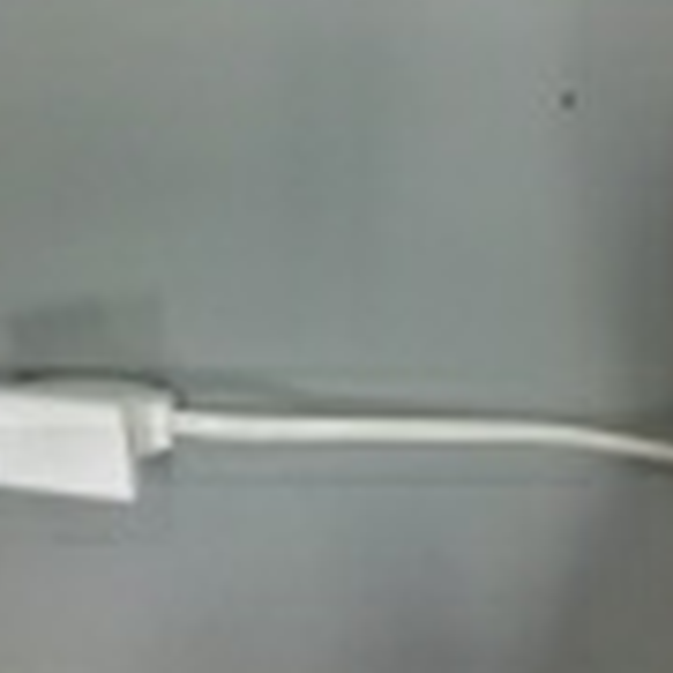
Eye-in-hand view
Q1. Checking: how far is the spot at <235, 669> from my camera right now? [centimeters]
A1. around 37.9 centimeters

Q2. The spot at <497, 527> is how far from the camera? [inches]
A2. around 14.1 inches

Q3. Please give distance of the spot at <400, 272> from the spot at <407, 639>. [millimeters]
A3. around 127 millimeters

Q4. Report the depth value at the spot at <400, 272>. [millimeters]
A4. around 332 millimeters

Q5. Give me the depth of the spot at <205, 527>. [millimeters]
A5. around 359 millimeters

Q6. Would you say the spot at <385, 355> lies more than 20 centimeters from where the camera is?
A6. yes

